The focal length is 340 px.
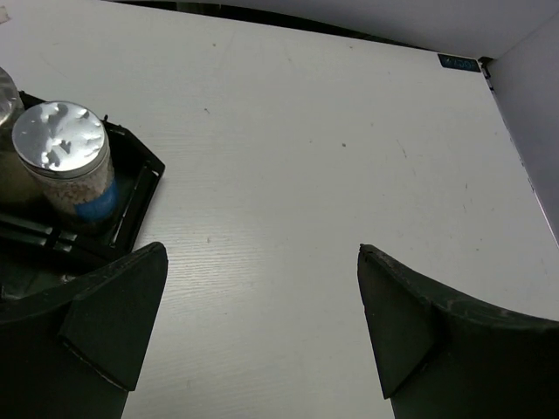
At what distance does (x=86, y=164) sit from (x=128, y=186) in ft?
0.38

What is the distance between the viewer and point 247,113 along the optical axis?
1.567ft

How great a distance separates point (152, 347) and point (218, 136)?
10.40 inches

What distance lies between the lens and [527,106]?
693 mm

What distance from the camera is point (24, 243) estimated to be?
272 mm

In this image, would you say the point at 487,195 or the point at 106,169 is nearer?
the point at 106,169

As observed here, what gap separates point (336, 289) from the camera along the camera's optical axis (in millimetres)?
432

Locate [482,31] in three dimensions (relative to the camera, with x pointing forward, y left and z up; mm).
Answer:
(666, -412, 356)

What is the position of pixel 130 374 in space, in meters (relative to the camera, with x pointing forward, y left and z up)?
(0.114, 0.048, -0.054)

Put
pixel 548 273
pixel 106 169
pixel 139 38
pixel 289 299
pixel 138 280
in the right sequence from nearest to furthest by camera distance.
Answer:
pixel 138 280, pixel 106 169, pixel 289 299, pixel 139 38, pixel 548 273

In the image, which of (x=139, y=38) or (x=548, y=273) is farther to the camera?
(x=548, y=273)

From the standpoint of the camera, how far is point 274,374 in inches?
14.74

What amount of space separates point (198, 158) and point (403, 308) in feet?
1.22

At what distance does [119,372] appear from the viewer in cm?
10.6

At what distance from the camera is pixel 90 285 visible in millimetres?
95

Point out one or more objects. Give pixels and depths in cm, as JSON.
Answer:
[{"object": "desk", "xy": [306, 175], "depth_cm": 47.5}, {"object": "jar", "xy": [61, 144], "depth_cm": 23.5}, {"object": "tray", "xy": [140, 175], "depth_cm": 35.3}]

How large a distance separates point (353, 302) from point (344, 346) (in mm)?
55

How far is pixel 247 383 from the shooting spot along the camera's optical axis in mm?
363
